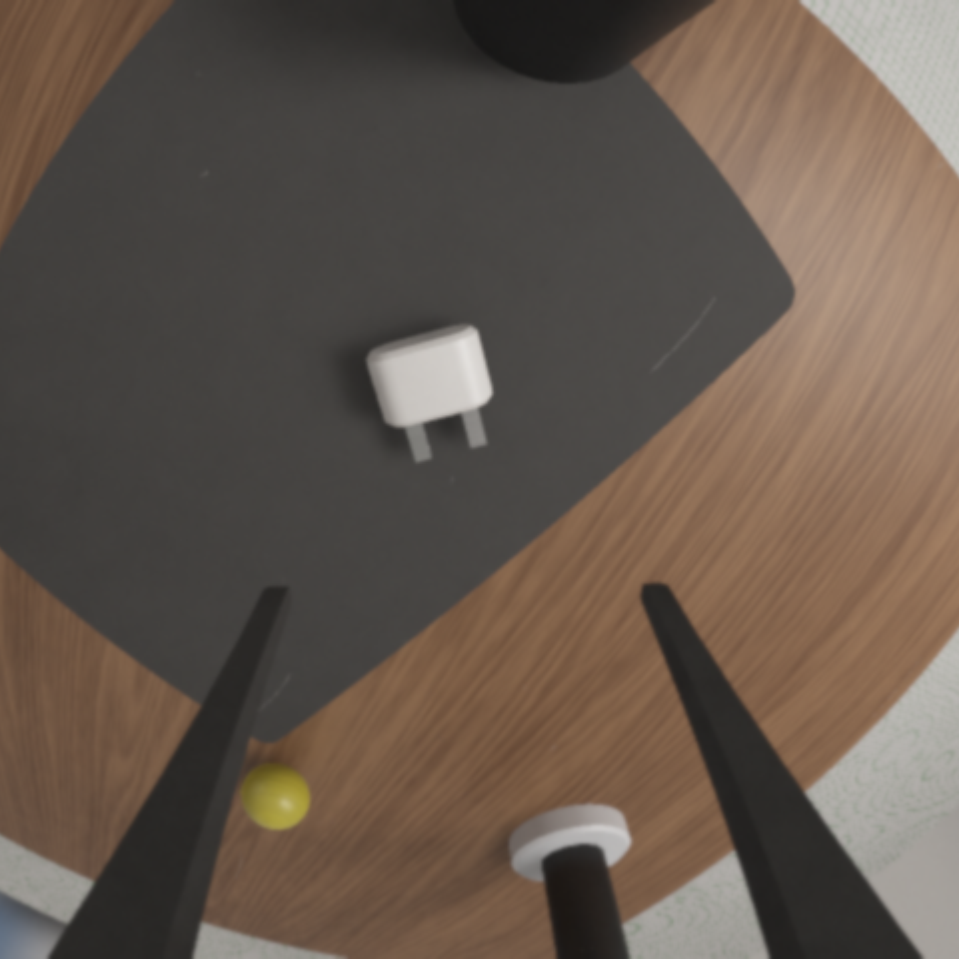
- In this wrist-cam shot, should you move up or down to point straight at the ball?
Options: up | down
- down
- the move, not forward, that aims the claw at the plug (millimetres)?
- Left 9 millimeters, up 9 millimeters.
- Before approaching the spot at pixel (100, 772), how far must I move horizontally and vertically to be lined up?
Options: right 264 millimeters, down 273 millimeters | right 264 millimeters, up 273 millimeters | left 264 millimeters, down 273 millimeters | left 264 millimeters, up 273 millimeters
- left 264 millimeters, down 273 millimeters
- How much distance separates the camera from the ball?
Options: 473 millimeters | 168 millimeters | 101 millimeters | 282 millimeters
- 282 millimeters
